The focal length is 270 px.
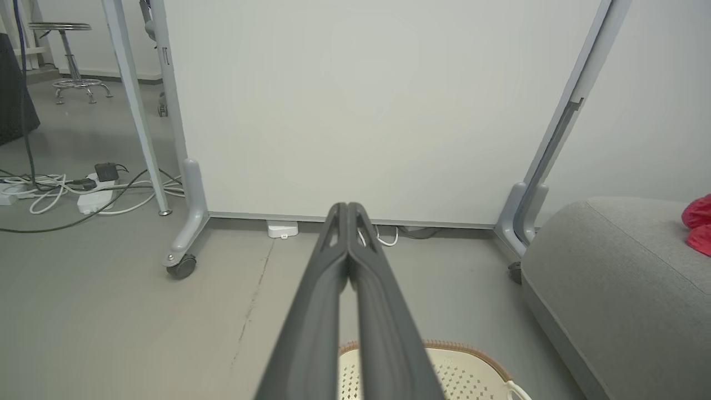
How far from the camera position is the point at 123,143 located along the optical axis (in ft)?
4.482

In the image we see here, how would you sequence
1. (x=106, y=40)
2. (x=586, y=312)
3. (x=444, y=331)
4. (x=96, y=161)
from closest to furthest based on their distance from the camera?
(x=586, y=312), (x=444, y=331), (x=96, y=161), (x=106, y=40)

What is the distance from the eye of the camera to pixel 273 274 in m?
0.718

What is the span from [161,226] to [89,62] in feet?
9.295

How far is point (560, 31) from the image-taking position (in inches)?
24.27

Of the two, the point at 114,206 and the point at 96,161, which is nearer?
the point at 114,206

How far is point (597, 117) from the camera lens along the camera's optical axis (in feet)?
2.394

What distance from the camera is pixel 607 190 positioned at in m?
0.861

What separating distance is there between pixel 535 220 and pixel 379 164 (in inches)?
22.97

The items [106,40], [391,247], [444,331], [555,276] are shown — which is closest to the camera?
[555,276]

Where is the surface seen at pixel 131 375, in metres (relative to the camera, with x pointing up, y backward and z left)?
(-0.339, -0.473, 0.414)

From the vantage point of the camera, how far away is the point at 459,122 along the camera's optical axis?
71.3cm

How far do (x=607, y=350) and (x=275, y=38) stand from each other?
859 millimetres

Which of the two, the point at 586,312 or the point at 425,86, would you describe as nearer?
the point at 586,312

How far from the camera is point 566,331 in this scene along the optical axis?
514mm

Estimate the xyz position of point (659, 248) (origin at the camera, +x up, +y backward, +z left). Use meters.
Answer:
(-0.091, -0.411, -0.485)

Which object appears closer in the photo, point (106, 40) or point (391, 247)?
point (391, 247)

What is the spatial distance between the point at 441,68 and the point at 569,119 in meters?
0.404

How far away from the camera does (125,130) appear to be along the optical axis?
4.951 feet

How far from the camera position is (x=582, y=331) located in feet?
1.569

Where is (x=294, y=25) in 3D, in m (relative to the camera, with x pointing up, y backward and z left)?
(0.359, -0.578, 0.133)

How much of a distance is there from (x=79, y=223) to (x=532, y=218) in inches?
56.64

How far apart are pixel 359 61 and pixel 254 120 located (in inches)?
11.50
